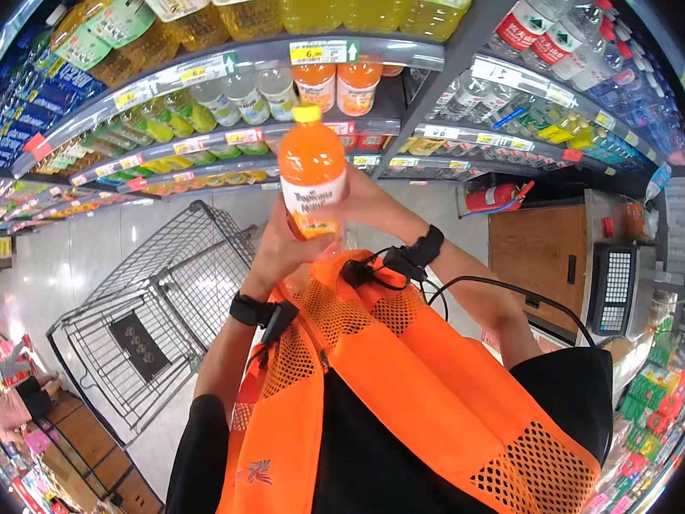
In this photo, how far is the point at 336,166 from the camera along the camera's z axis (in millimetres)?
310

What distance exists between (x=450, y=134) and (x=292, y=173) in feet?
1.61

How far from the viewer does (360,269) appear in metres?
0.42

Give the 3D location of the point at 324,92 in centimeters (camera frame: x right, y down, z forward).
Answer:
(-3.4, -33.3, 46.0)

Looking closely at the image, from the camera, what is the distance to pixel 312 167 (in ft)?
0.99

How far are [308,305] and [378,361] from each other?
0.683 feet

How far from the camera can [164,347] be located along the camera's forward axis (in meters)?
0.79

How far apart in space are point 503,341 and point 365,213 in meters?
0.26

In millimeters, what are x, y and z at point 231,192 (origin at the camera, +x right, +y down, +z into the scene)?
(-577, -339, 1263)

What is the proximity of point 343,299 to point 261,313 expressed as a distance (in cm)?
11.5

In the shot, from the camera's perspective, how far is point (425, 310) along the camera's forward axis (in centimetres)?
33.1

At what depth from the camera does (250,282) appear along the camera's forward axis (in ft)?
1.11

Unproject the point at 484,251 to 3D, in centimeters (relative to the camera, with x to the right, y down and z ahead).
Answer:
(89.2, -3.3, 148.5)

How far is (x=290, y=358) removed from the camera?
1.003 ft

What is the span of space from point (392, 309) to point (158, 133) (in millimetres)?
654

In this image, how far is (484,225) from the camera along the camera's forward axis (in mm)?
1395

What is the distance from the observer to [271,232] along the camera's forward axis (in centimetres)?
35.0
